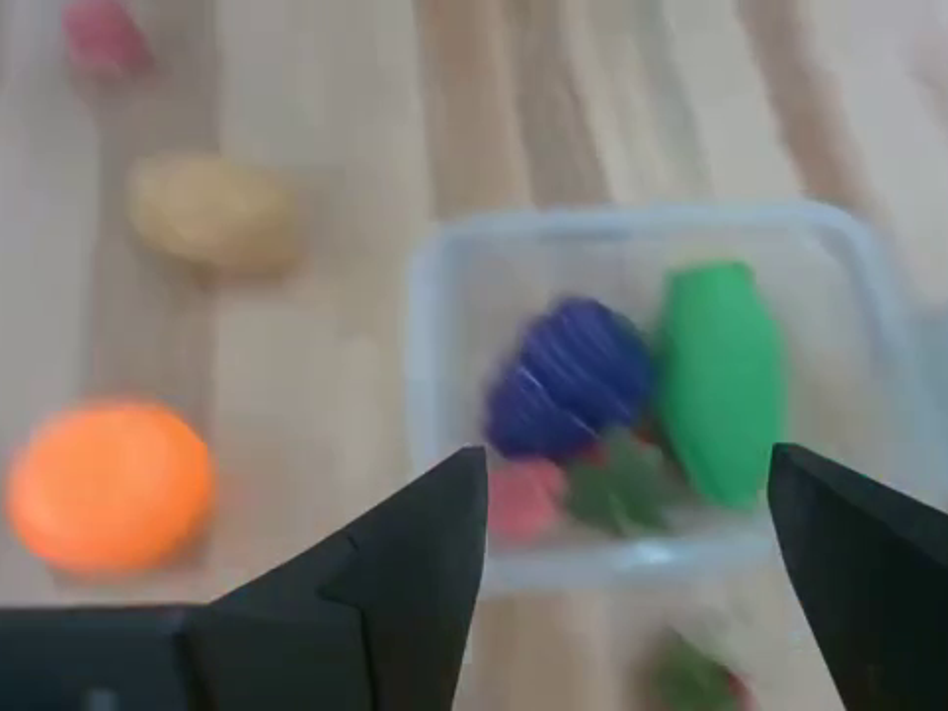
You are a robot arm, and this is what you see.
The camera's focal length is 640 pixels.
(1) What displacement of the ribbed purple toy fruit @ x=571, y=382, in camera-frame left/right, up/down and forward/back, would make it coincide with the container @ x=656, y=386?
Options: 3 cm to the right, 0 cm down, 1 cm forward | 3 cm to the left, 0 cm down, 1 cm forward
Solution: 3 cm to the right, 0 cm down, 1 cm forward
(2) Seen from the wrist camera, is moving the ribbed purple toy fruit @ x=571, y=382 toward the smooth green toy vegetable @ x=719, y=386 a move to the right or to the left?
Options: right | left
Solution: right
